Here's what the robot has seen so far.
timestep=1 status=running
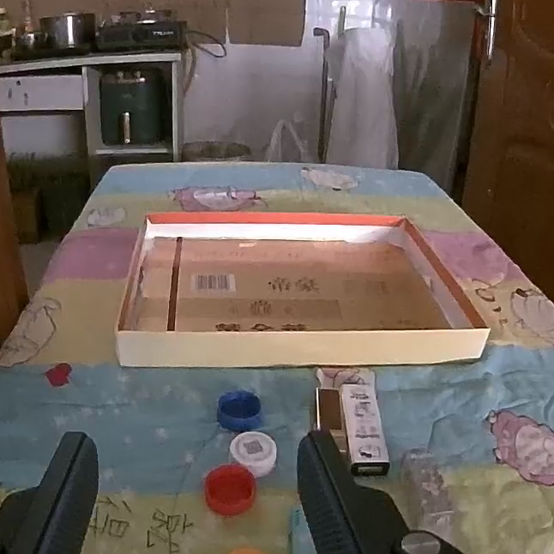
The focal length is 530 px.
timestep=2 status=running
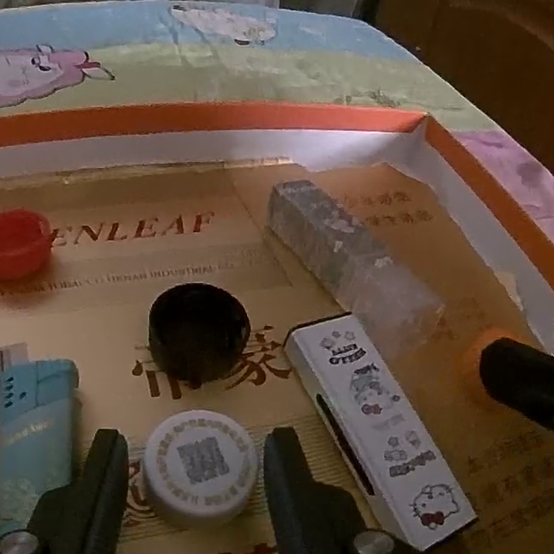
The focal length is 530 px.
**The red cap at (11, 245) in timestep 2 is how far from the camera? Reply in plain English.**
Maybe 176 mm.

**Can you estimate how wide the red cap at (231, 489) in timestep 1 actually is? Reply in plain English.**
I'd say 31 mm.

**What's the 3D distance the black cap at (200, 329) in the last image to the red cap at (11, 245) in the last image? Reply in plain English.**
My estimate is 75 mm.

